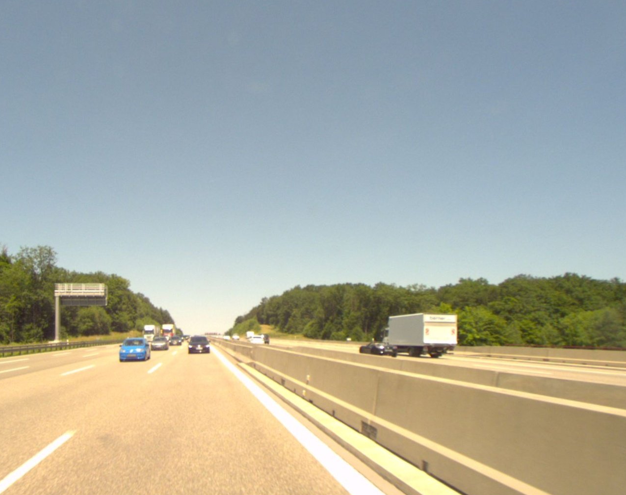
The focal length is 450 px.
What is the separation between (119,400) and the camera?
10.1 meters

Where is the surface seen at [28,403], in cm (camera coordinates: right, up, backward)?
(-712, -376, -946)

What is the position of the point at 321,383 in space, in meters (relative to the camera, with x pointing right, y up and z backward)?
(0.12, -2.55, -8.43)

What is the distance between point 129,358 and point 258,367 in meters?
12.0

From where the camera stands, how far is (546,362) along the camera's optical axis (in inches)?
1328

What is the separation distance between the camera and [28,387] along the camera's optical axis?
1262cm

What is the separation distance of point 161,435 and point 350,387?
3.12m

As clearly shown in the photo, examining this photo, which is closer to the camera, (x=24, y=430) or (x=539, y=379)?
(x=24, y=430)

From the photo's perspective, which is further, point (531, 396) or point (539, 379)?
point (539, 379)

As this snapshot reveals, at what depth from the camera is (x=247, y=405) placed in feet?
32.1

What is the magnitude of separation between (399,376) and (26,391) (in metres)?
10.6

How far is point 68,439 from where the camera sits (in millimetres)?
6075

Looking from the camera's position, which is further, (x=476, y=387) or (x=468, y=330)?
(x=468, y=330)

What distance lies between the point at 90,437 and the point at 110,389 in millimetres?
6490

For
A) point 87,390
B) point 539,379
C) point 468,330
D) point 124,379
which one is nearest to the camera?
point 87,390

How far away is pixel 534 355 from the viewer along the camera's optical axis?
35.9m

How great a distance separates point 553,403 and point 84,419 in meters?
7.49

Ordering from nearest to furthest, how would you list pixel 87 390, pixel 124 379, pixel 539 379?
pixel 87 390
pixel 124 379
pixel 539 379

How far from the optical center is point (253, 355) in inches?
730

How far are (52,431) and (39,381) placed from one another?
378 inches

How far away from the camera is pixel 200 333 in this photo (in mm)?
39058

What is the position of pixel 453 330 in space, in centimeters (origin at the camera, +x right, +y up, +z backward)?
(945, -618, -3502)

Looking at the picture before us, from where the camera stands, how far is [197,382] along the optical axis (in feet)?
46.2
